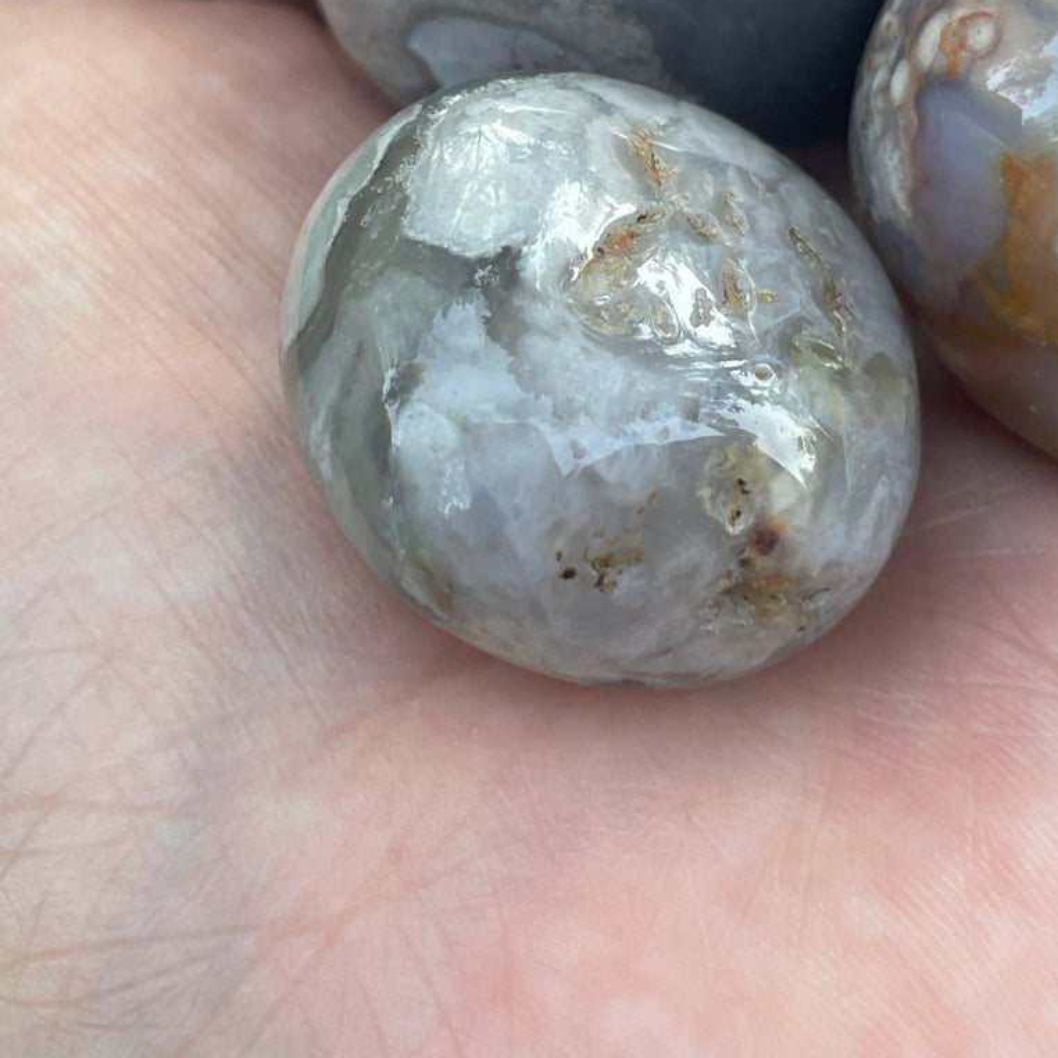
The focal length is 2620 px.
| the white agate stone @ x=599, y=381 width across | 2.6 cm |
| the white agate stone @ x=599, y=381 distance to camera | 11.7 cm |
